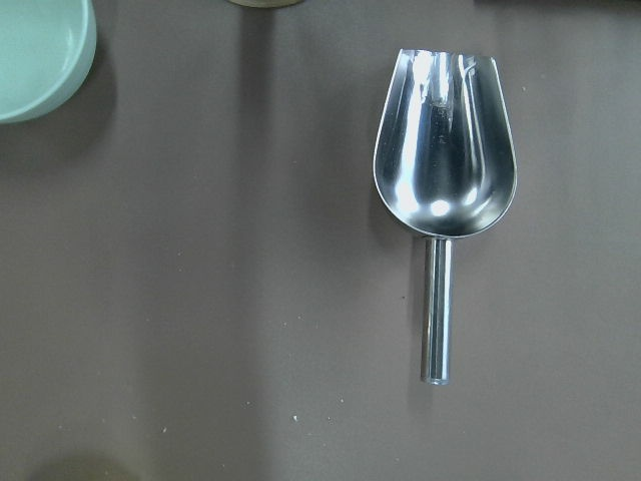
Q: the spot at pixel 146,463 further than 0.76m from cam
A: no
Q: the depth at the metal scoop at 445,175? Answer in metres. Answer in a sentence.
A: In camera coordinates, the metal scoop at 445,175 has a depth of 0.32m.
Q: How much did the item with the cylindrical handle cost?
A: The photo doesn't show its price, so I can't tell.
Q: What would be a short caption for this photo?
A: Shiny metal scoop on a brown surface
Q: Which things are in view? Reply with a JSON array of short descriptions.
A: ["metal scoop", "part of a pale green rounded object", "edge of a beige object", "brown surface"]
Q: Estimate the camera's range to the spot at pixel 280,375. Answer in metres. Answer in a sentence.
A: Relative to the camera, the spot at pixel 280,375 sits at a depth of 0.35m.
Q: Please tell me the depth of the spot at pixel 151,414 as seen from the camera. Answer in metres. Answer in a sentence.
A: The spot at pixel 151,414 sits 0.34m from the camera.
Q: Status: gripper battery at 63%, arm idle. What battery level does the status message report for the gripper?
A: The gripper battery is at 63%.
